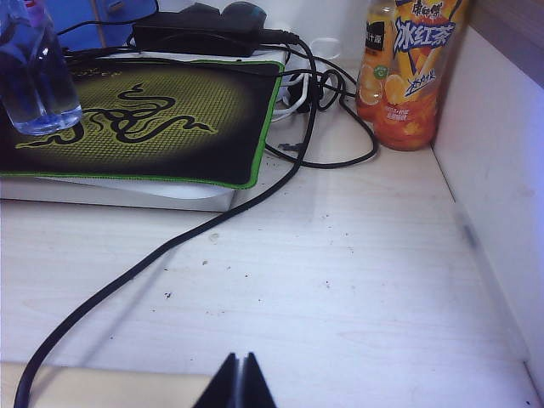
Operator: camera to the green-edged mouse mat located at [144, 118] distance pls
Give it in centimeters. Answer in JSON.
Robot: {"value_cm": 34.9}
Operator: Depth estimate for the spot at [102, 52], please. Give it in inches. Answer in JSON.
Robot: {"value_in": 19.0}
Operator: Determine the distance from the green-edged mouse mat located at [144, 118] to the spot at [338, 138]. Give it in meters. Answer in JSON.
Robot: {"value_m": 0.226}
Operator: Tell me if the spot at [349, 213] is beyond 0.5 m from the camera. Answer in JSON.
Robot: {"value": false}
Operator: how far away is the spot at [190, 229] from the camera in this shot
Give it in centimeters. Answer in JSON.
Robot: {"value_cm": 33.4}
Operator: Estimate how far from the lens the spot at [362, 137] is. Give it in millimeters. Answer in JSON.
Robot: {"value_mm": 470}
